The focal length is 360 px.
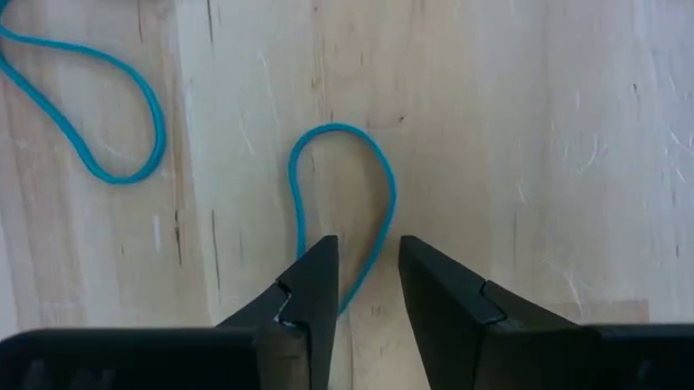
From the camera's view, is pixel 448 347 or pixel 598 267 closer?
pixel 448 347

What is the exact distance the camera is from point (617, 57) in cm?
10.4

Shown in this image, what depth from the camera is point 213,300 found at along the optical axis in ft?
0.385

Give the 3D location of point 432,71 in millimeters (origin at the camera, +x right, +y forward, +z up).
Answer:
(25, 107, 37)

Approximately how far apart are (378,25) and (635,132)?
3.22 inches

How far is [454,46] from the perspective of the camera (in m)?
0.106

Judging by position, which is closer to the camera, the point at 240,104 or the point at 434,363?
the point at 434,363

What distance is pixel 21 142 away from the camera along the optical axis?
0.381 ft

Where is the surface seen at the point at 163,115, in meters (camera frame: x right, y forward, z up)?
(-0.058, 0.112, 0.025)

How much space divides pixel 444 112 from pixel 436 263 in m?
0.048

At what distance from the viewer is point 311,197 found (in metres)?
0.112

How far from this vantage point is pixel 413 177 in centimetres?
11.0

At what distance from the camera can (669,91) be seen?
4.08 inches

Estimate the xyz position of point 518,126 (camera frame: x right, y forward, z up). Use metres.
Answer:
(0.051, 0.107, 0.021)

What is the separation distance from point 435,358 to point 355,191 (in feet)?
0.171

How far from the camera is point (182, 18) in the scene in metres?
0.109

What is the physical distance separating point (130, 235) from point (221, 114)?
51 millimetres

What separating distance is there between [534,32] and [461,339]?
9.0 cm

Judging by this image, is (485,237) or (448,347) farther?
(485,237)

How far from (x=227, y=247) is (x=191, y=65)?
5.8cm

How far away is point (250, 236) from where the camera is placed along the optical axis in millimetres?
115
